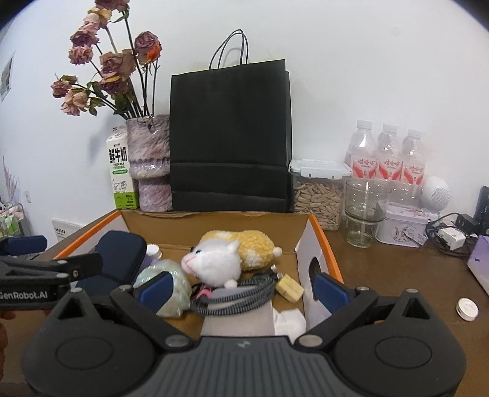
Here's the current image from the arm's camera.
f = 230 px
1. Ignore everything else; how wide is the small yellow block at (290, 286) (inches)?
Something like 0.9 in.
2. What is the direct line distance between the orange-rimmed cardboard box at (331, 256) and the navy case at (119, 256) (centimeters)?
Roughly 24.1 cm in a straight line.
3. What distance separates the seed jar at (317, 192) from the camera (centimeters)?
That's 40.6 cm.
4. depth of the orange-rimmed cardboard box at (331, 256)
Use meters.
It's 0.221 m away.
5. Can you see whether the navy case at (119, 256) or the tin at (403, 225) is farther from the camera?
I'd go with the tin.
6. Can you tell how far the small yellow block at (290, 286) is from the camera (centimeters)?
Depth: 25.6 cm.
